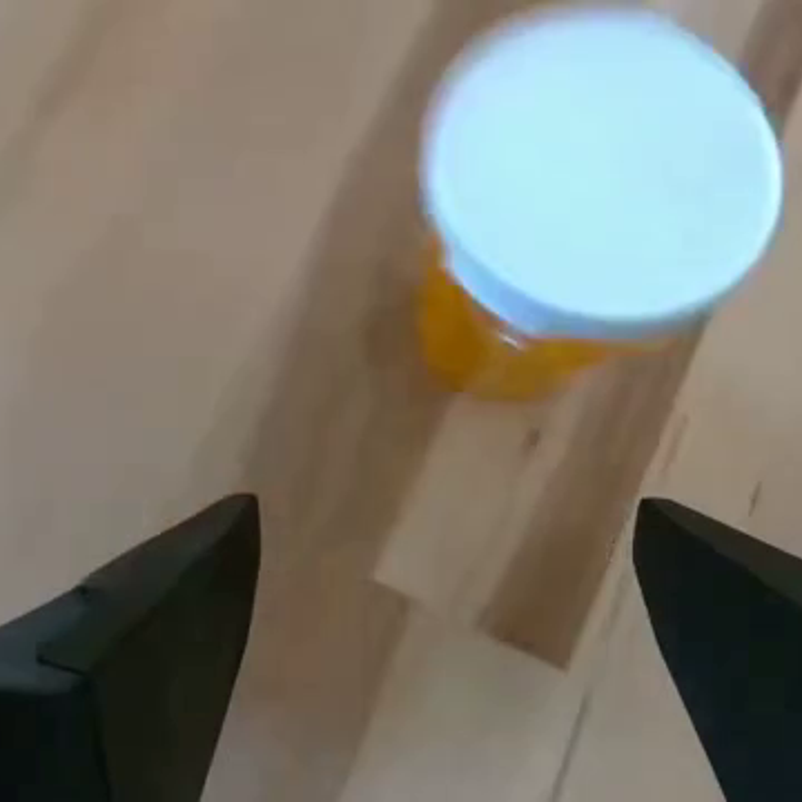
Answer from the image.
* **Hand cam up/down from the gripper axis for the bottle:** Up.
* **the bottle left-right relation to gripper:** Right.
